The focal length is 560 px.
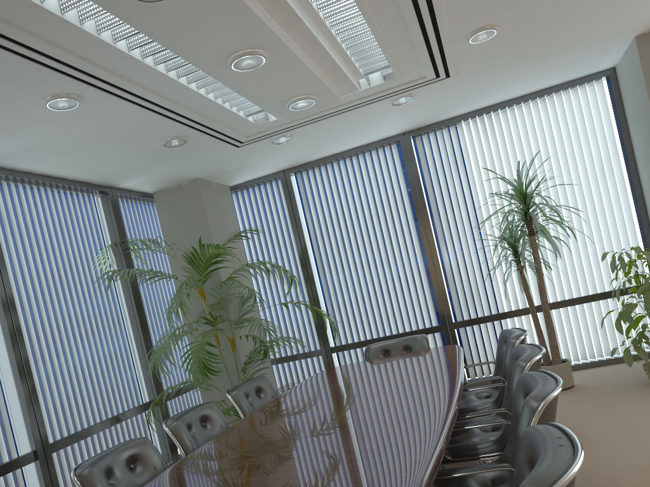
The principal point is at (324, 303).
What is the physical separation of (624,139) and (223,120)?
411cm

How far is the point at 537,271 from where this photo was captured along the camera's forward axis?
212 inches

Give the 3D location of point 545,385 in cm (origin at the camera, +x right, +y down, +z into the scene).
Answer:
(94, 35, 238)

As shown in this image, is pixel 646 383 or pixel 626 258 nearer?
pixel 646 383

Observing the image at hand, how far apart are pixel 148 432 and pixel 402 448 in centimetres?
409

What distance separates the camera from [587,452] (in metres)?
3.77

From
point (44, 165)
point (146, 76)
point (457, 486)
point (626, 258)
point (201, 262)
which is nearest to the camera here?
point (457, 486)

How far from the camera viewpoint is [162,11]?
99.5 inches

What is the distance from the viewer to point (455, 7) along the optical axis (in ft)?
11.7

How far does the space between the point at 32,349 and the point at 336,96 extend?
3.19m

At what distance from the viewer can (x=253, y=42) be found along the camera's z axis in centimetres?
302

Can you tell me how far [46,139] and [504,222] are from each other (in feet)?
13.9

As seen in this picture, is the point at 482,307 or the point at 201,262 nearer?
the point at 201,262

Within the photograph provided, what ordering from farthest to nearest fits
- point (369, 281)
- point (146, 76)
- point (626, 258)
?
1. point (369, 281)
2. point (626, 258)
3. point (146, 76)

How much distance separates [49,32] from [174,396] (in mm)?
4113

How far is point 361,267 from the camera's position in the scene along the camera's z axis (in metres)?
6.79

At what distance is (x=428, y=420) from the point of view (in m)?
2.66

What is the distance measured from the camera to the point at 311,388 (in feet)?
14.3

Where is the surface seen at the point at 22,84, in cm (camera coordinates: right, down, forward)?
(-177, -128, 327)

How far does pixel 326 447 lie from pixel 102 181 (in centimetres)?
418

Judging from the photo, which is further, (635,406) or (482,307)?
(482,307)

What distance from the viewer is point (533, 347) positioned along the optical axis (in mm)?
3346

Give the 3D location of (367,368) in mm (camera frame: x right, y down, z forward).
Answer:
(359, 552, 4692)
